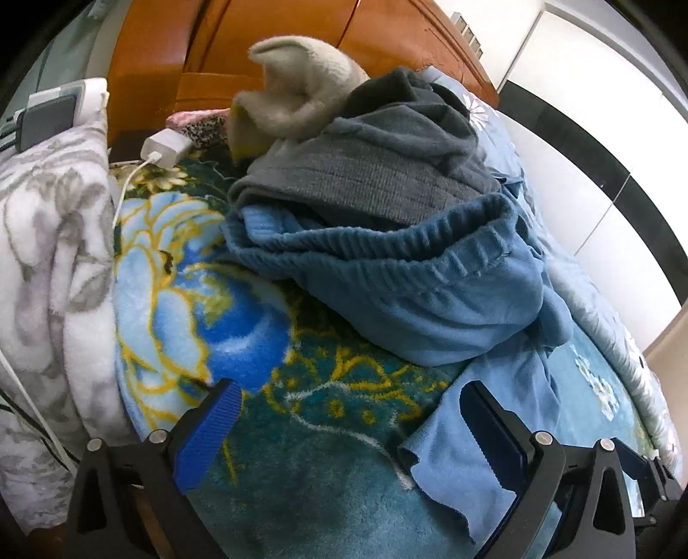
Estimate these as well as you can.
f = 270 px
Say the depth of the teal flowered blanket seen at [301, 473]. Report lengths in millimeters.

roughly 98 millimetres

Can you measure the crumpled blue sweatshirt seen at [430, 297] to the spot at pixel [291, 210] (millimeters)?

roughly 89 millimetres

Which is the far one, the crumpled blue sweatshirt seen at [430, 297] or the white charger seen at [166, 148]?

the white charger

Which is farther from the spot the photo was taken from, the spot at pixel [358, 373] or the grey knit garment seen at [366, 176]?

the spot at pixel [358, 373]

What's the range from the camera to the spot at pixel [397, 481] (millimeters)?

roughly 109 millimetres

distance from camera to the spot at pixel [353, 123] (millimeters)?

roughly 115 millimetres

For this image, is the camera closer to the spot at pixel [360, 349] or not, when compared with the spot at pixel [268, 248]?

no

